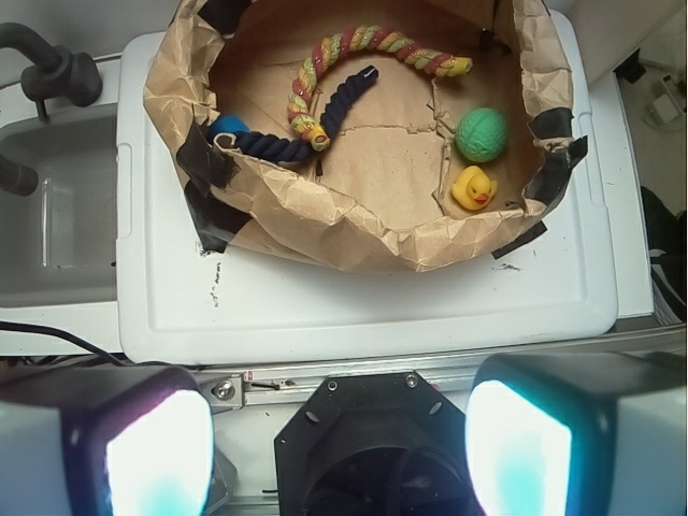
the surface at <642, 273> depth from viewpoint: 314 millimeters
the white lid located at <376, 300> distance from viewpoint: 310 millimeters
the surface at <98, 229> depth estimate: 317 millimeters
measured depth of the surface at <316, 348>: 305 millimeters
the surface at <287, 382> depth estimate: 305 millimeters
